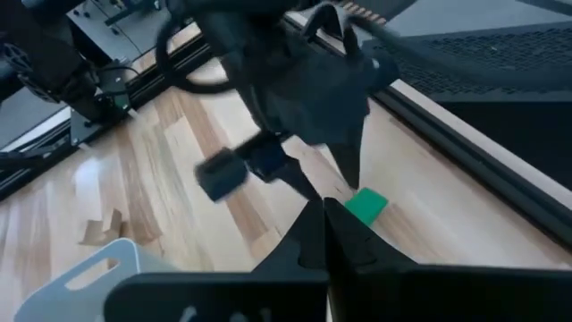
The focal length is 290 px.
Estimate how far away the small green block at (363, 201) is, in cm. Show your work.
True span ≈ 2.9 cm
Endpoints: (355, 195), (378, 213)
Span in pixels = sqrt((378 - 355)^2 + (213 - 195)^2) = 29 px
Distance = focal length * true span / span in pixels = 290 * 2.9 / 29 = 29.0 cm
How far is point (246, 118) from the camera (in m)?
0.427
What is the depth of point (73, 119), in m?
0.545
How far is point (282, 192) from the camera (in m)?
0.337
